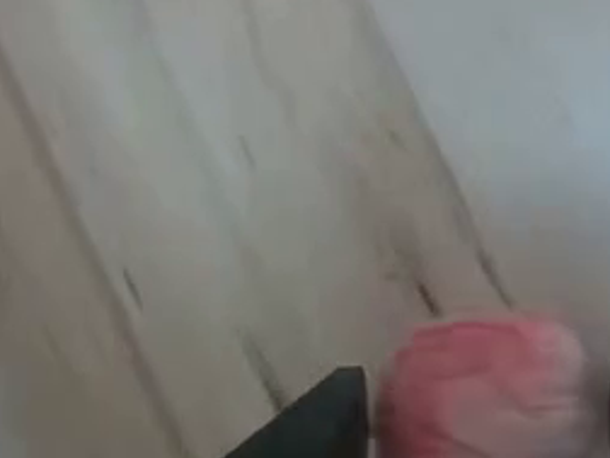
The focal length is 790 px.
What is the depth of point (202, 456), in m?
0.118
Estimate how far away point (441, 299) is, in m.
0.115
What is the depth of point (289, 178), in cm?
11.7
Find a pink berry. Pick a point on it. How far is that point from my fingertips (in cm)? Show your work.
Where the fingertips would meet: pixel (493, 395), depth ≈ 10.9 cm
Pink berry: pixel (480, 413), depth ≈ 9.1 cm
Ahead = object depth - fingertip depth = 9.1 - 10.9 = -1.8 cm
Right of the fingertips ≈ -0.3 cm
Down from the fingertips ≈ -0.1 cm
Straight-line distance = sqrt(ahead^2 + right^2 + down^2) = sqrt((-1.8)^2 + (-0.3)^2 + (-0.1)^2) = 1.8 cm
